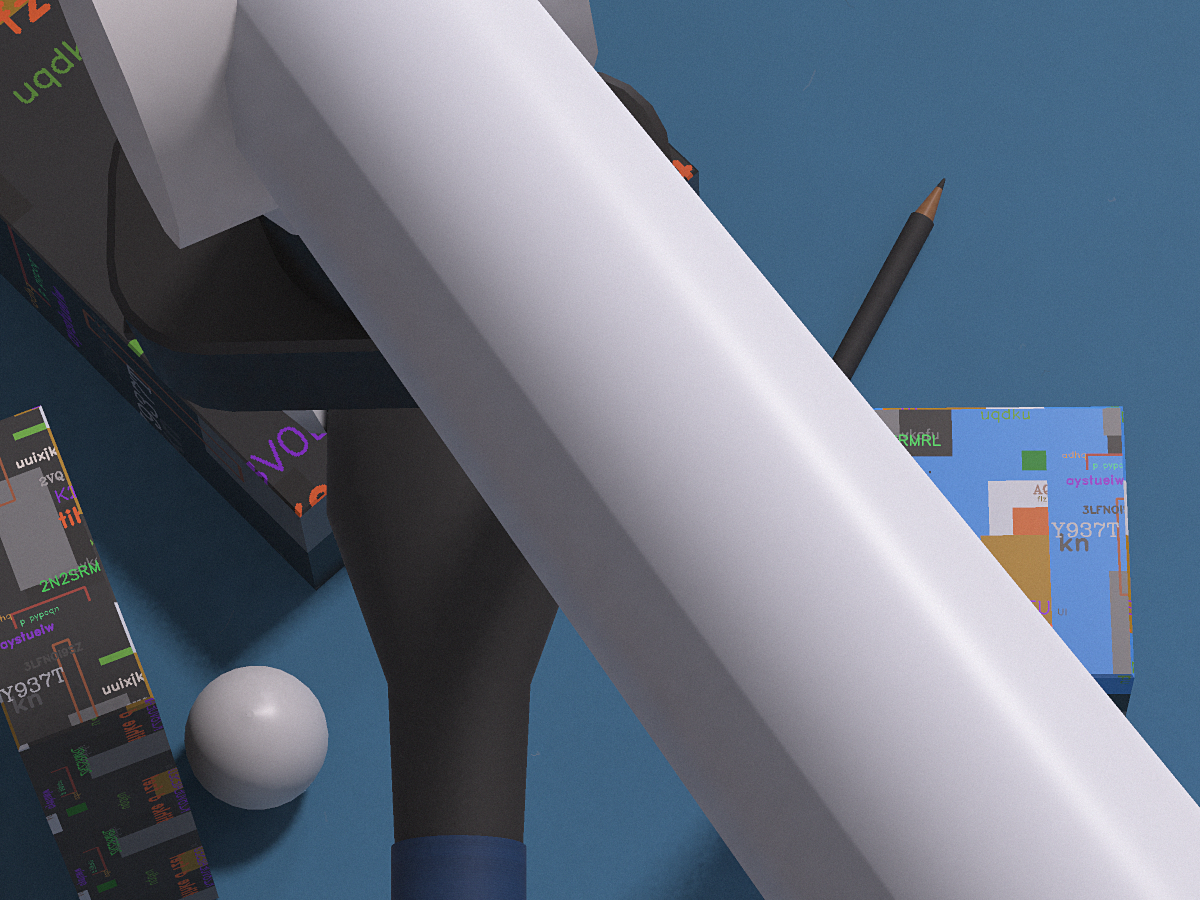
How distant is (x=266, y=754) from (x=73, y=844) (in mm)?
85

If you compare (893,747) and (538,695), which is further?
(538,695)

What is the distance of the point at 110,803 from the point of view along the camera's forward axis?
52.79 inches

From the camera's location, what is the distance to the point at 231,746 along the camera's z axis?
142.3cm

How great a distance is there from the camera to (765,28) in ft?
5.102

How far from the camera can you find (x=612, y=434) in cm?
68.3

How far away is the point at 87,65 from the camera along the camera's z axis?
2.752 ft

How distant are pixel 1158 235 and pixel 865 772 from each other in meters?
0.913

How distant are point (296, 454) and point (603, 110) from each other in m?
0.700

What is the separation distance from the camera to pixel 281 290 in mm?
942

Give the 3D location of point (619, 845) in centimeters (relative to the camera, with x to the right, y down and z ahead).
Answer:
(0.6, 11.9, 145.1)

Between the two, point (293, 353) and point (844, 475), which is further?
point (293, 353)

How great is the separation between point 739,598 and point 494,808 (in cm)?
41.4

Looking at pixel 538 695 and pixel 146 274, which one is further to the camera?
pixel 538 695

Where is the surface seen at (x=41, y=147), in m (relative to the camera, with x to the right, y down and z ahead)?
(-0.170, -0.092, 1.476)

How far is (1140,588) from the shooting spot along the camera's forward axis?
1.478 metres

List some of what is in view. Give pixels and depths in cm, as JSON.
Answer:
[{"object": "pen", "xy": [887, 284], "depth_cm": 151.1}]

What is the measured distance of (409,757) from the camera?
3.501 feet
